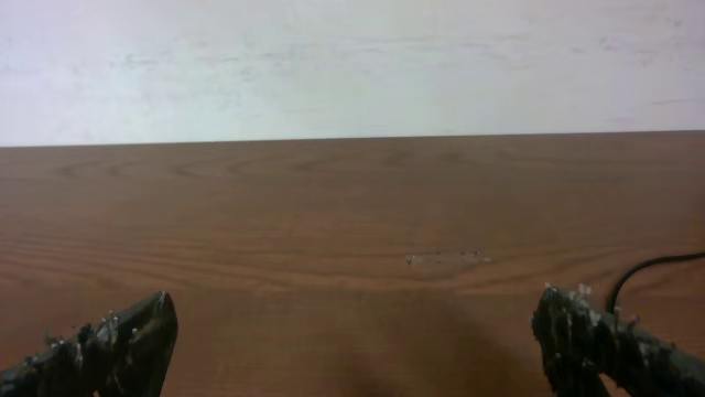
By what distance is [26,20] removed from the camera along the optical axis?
54.7 centimetres

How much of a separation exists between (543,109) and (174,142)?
0.625 metres

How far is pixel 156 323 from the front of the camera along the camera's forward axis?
84 mm

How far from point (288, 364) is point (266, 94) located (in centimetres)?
43.5

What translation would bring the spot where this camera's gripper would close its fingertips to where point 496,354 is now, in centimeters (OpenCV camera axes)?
(11.0, 8.2, 17.0)

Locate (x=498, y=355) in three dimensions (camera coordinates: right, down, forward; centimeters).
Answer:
(11.1, 11.7, 26.3)

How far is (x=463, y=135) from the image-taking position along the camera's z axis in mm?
591

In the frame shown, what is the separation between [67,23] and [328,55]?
405mm

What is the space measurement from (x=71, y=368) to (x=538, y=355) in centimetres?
28.8

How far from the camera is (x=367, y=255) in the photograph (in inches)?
14.32

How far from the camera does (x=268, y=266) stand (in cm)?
35.8

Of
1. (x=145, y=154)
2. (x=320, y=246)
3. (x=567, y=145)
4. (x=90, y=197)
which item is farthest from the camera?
(x=145, y=154)

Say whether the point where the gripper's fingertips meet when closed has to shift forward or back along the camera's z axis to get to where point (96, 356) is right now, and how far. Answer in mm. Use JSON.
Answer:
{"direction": "back", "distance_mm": 30}

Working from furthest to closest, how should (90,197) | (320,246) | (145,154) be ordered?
(145,154)
(90,197)
(320,246)

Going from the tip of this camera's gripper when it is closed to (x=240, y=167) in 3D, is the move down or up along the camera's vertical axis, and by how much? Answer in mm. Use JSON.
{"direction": "up", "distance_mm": 81}

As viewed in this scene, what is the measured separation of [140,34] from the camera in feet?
1.788

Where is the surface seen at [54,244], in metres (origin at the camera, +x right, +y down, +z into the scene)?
(-0.340, 0.054, 0.408)

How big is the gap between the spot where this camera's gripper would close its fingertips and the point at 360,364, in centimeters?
19.1

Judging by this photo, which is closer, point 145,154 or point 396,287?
point 396,287

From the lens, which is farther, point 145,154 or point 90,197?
point 145,154

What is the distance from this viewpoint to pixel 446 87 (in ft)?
1.815

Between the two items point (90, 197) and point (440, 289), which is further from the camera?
point (90, 197)

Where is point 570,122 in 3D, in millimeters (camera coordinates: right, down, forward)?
(355, -119, 570)

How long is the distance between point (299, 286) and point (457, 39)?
41.6cm

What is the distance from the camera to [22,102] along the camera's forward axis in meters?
0.618

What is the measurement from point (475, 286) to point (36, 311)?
40.0 centimetres

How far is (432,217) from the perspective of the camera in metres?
0.410
